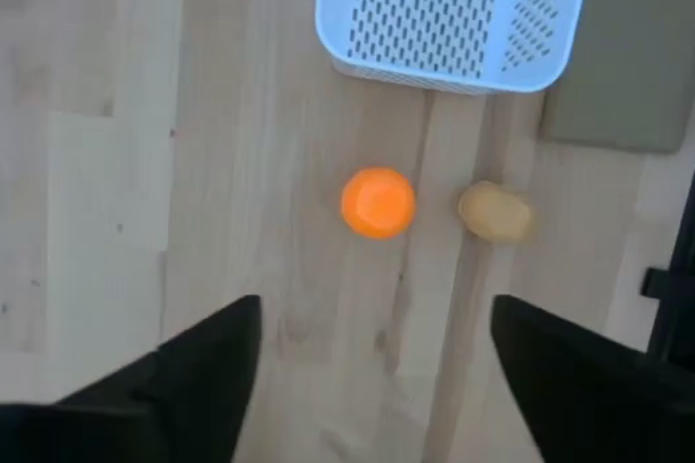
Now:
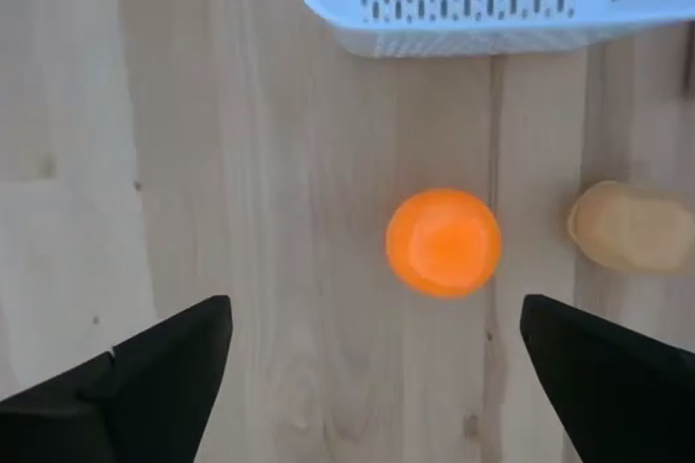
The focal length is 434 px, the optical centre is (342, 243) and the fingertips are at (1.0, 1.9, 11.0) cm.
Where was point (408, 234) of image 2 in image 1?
[358, 191]
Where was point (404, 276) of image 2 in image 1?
[350, 221]
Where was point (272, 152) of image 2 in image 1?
[274, 126]
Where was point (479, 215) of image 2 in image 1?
[404, 186]
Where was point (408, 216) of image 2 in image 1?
[360, 180]
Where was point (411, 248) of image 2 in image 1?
[358, 200]
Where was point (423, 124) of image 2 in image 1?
[378, 125]
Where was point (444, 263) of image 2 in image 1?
[379, 211]
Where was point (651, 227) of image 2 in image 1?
[504, 210]
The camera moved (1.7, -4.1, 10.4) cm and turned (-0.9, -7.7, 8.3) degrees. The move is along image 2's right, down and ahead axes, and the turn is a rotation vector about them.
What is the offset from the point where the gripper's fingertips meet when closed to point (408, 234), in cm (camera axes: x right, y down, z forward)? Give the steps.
Match in image 1: (358, 191)
Lens distortion: small
Without the rotation = (358, 191) rotated by (0.9, 7.7, -8.3) degrees = (409, 177)
Disparity in y = 177 - 234 = -57 px
Pixels from centre = 177 - 243 = -66 px
Depth = (focal length × move down - pixels from centre × move ahead) / disparity = (434 × (-4.1) - (-66) × 10.4) / (-57) = (-1779.4 - (-686.4)) / (-57) = -1093 / (-57) = 19.2 cm
Right of the camera = (x - centre x) × depth / focal length = (408 - 342) × 19.2 / 434 = 2.9 cm
Down from the camera = (y - centre y) × depth / focal length = (234 - 243) × 19.2 / 434 = -0.4 cm
From the fingertips = (right, down, depth) - fingertips = (2.9, -0.4, 19.2) - (1.0, 1.9, 11.0) = (1.9, -2.3, 8.2) cm
Would closing now pinch that exact spot? no
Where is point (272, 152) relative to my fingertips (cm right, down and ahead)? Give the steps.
Match in image 1: (274, 126)
Lens distortion: small
Without the rotation = (274, 126) rotated by (0.9, 7.7, -8.3) degrees = (316, 127)
Disparity in x = 316 - 272 = 44 px
Pixels from centre = 316 - 342 = -26 px
Depth = (focal length × move right - pixels from centre × move ahead) / disparity = (434 × 1.7 - (-26) × 10.4) / 44 = (737.8 - (-270.4)) / 44 = 1008.2 / 44 = 22.9 cm
Right of the camera = (x - centre x) × depth / focal length = (272 - 342) × 22.9 / 434 = -3.7 cm
Down from the camera = (y - centre y) × depth / focal length = (152 - 243) × 22.9 / 434 = -4.8 cm
From the fingertips = (right, down, depth) - fingertips = (-3.7, -4.8, 22.9) - (1.0, 1.9, 11.0) = (-4.7, -6.7, 11.9) cm
Would closing now pinch that exact spot? no
